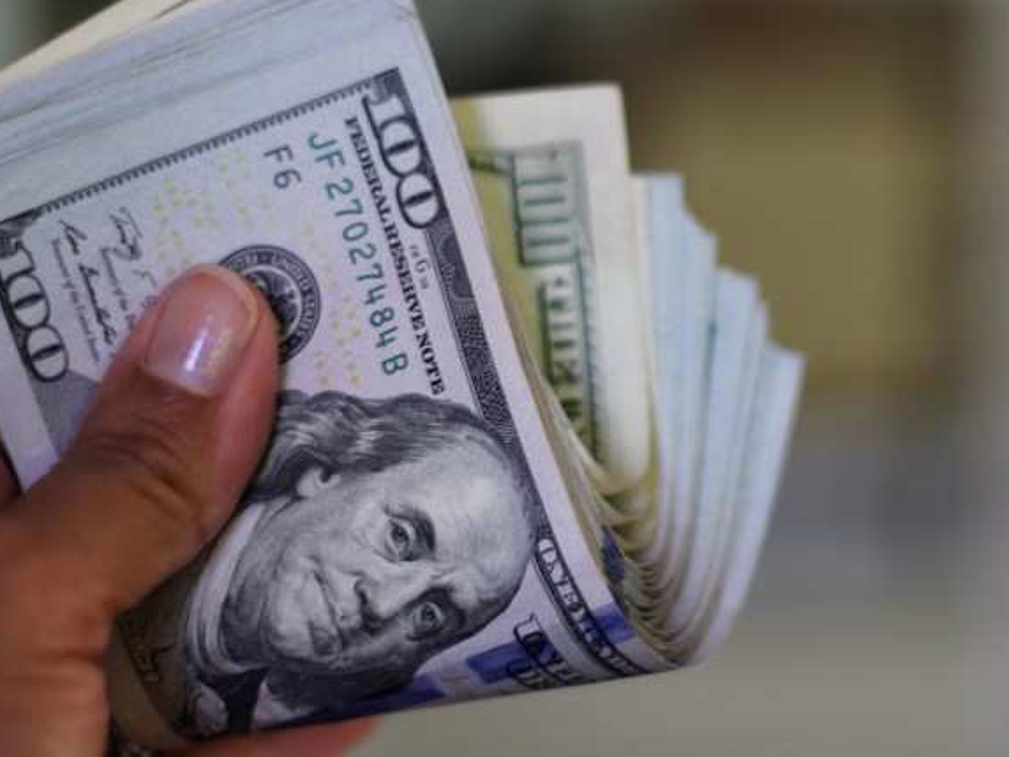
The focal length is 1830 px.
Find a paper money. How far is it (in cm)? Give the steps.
Pixel: (570, 256)
Opposite edges: (528, 94), (634, 486)
Apparent span = √((634 - 528)² + (486 - 94)²) = 406 px
Real span ≈ 5.4 cm
Distance from the camera = focal length × real span / apparent span = 1830 × 5.4 / 406 = 24.3 cm
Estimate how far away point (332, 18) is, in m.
0.202
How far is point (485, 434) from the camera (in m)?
0.207
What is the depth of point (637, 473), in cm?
23.6
